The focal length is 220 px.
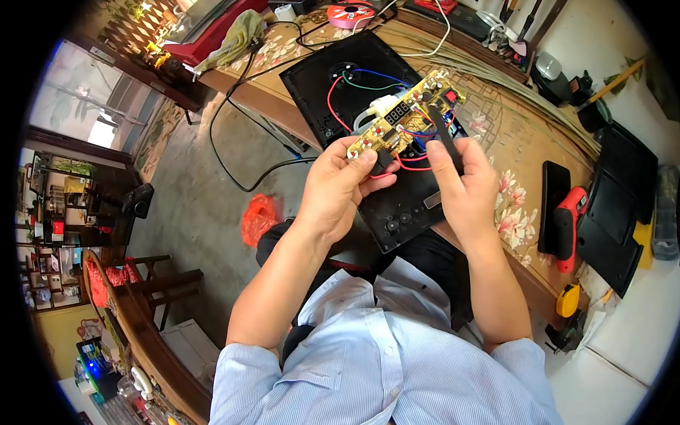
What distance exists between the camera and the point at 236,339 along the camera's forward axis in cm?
24.9

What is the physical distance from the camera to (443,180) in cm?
20.0

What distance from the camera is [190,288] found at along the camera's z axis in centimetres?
126.6

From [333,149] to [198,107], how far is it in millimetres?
1626

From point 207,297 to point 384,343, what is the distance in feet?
4.551

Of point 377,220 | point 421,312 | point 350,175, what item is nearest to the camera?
point 350,175

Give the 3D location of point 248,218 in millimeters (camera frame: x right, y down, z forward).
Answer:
(-485, 32, 1107)

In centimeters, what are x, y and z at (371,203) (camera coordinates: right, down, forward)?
(4.4, -1.3, 30.6)

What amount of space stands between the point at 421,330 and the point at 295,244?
20.7 centimetres

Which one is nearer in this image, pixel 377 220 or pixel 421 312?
pixel 377 220

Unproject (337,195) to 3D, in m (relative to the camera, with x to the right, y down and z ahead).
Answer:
(-0.003, -0.018, 0.227)

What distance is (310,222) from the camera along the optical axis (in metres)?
0.233

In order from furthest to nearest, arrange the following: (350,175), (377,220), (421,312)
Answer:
1. (421,312)
2. (377,220)
3. (350,175)

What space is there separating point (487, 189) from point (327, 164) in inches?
6.78

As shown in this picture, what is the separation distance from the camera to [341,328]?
29.5 cm

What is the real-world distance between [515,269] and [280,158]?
1.155 meters

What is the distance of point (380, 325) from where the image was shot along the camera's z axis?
0.892ft

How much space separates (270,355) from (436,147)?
0.333 m

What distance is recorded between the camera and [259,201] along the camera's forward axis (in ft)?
3.620

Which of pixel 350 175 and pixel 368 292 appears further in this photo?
pixel 368 292

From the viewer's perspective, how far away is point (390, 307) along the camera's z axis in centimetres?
35.4

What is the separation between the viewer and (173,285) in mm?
1344
